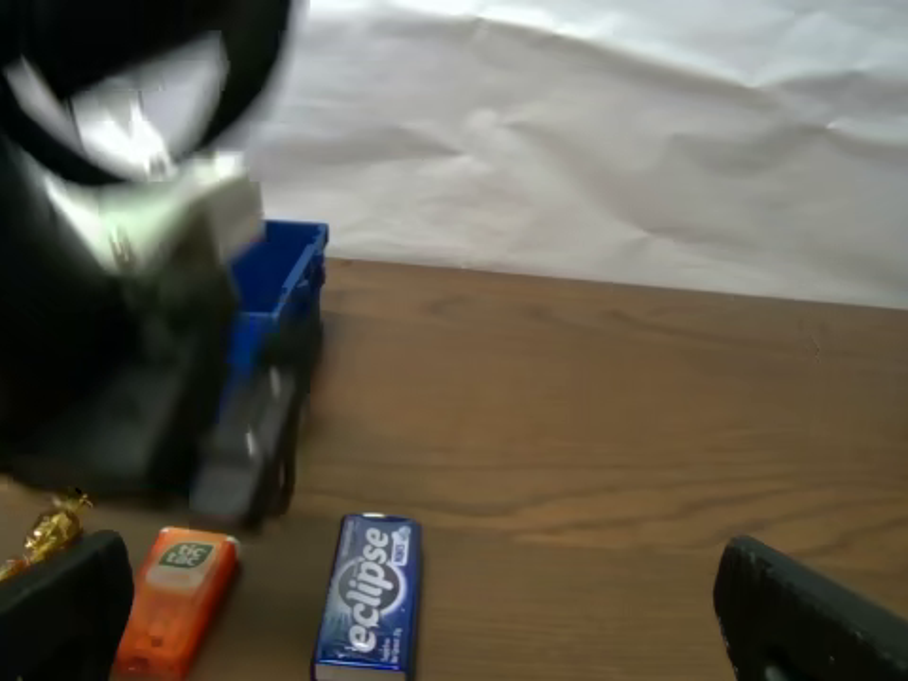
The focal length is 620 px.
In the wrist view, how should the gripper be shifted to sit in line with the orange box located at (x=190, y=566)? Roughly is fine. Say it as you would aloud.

left by eleven centimetres, down by fourteen centimetres

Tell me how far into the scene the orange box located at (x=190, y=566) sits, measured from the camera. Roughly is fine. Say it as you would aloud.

twenty-seven centimetres

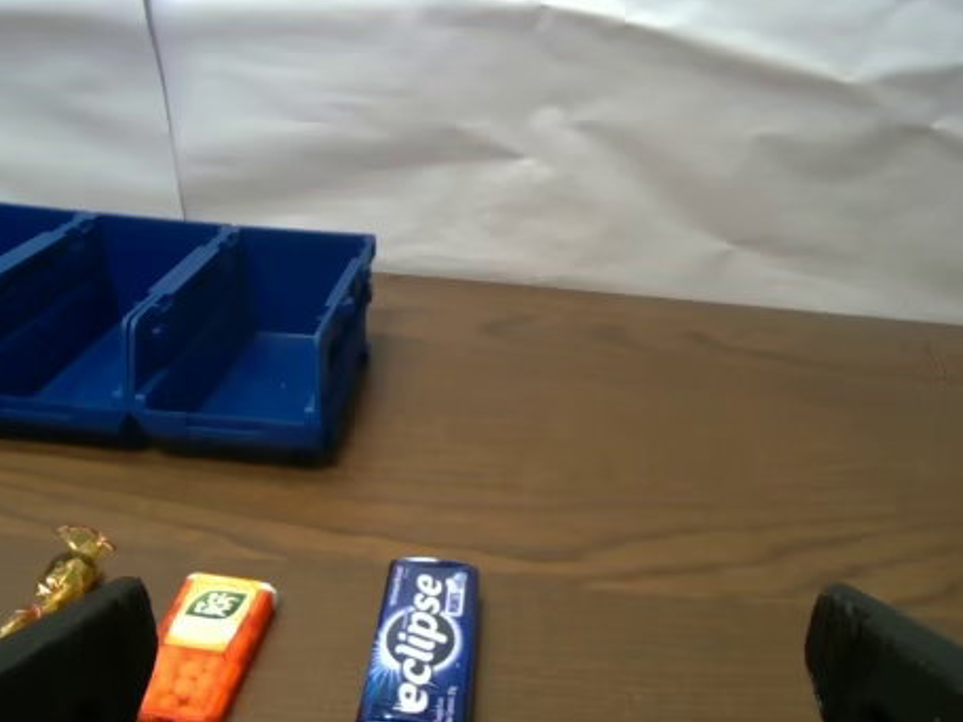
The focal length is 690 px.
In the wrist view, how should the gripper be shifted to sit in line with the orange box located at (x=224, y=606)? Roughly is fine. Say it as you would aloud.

left by eleven centimetres, down by fourteen centimetres

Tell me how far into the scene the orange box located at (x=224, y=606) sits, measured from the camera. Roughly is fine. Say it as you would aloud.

twenty-eight centimetres

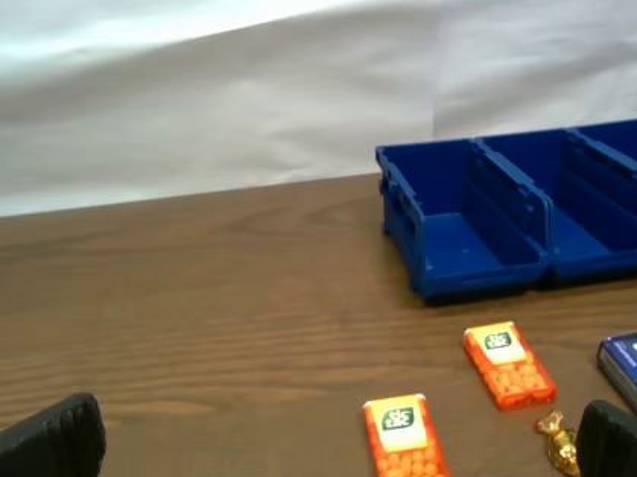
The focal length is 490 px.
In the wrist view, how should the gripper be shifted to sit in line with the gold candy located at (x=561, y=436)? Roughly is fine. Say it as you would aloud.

right by twelve centimetres, down by fourteen centimetres

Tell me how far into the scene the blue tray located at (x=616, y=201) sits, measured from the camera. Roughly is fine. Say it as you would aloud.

forty-three centimetres

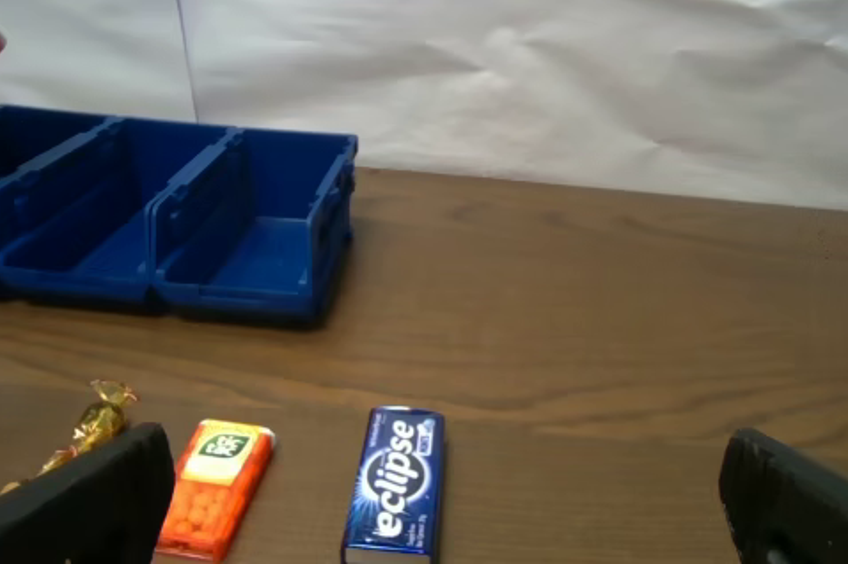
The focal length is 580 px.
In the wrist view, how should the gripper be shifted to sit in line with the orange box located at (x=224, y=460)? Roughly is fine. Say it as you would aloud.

left by eleven centimetres, down by fourteen centimetres

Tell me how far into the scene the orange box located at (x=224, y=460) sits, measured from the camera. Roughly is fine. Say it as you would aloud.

twenty-seven centimetres

